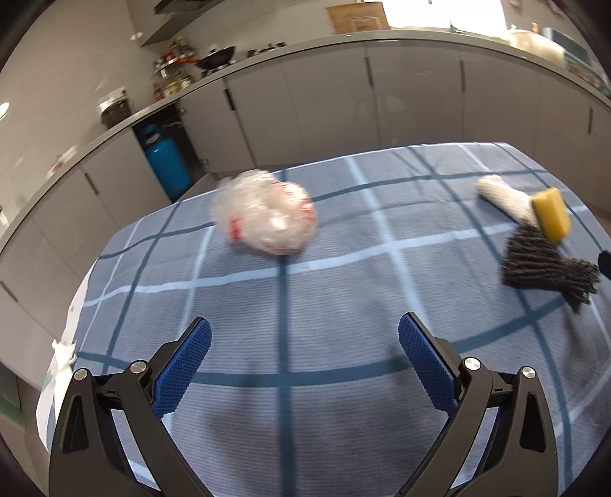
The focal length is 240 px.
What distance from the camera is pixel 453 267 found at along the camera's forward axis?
0.177 metres

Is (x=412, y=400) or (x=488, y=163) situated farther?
(x=488, y=163)

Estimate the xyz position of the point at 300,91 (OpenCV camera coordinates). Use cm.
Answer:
(-1.2, -81.6, 100.7)

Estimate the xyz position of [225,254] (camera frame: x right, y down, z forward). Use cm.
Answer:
(-9.0, 0.4, 26.3)

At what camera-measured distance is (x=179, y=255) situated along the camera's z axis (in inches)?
11.13

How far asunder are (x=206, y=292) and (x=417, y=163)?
1.061 ft

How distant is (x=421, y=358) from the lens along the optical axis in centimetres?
8.5

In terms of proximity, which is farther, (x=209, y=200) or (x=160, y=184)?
(x=160, y=184)

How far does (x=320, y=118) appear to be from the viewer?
3.591ft

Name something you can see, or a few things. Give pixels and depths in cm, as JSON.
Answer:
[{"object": "blue checked tablecloth", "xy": [305, 306], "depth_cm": 19.3}]

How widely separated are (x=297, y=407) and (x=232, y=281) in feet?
0.460

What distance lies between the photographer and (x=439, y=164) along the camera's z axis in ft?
0.942

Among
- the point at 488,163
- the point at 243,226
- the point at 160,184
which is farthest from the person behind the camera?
the point at 160,184

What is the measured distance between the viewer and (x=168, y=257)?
0.288 m

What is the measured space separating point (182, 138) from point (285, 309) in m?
1.846

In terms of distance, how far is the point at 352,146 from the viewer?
1152 millimetres

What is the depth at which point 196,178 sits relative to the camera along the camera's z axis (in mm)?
1699

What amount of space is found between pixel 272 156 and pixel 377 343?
1423 mm
